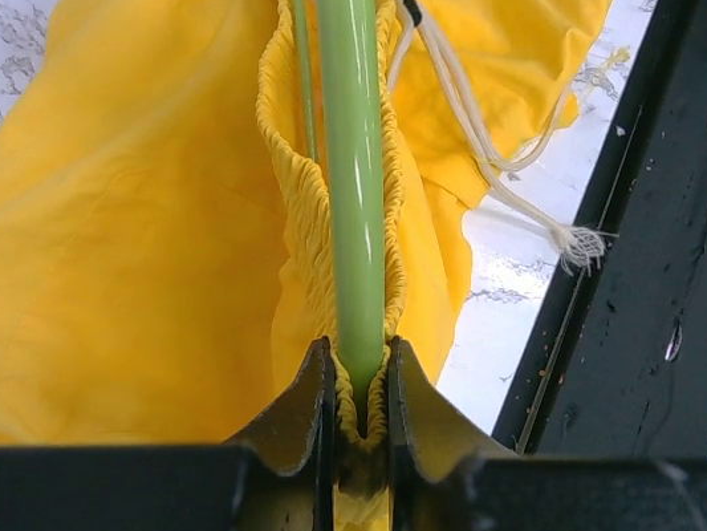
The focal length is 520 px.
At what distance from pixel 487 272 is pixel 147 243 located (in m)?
0.187

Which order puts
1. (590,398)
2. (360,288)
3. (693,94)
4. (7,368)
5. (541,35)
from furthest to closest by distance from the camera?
(693,94)
(590,398)
(541,35)
(7,368)
(360,288)

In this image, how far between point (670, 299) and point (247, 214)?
266 mm

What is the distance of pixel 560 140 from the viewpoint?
0.321 metres

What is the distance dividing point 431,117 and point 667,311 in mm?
201

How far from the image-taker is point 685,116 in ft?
1.100

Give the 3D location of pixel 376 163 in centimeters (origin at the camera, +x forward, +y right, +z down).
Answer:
(11.0, 0.5, -2.1)

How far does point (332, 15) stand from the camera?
0.339 ft

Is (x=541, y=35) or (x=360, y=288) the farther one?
(x=541, y=35)

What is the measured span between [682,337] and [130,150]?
1.108 feet

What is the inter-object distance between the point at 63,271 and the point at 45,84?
86 mm

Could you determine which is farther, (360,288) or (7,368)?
(7,368)

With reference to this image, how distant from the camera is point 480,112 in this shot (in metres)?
0.261

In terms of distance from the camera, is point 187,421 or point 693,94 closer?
point 187,421

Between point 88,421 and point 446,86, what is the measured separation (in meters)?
0.229

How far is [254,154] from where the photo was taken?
257 mm

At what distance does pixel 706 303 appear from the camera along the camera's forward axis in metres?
0.325

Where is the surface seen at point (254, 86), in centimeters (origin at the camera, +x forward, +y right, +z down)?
(25.0, -4.7, -8.4)

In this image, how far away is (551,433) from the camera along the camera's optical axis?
0.305 m

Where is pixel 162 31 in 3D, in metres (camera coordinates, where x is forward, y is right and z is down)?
(0.250, -0.090, -0.110)

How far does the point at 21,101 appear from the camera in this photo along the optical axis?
0.243m

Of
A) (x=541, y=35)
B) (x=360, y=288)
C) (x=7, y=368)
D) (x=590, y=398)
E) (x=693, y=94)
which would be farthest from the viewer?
(x=693, y=94)

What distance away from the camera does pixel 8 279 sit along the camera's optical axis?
243 mm
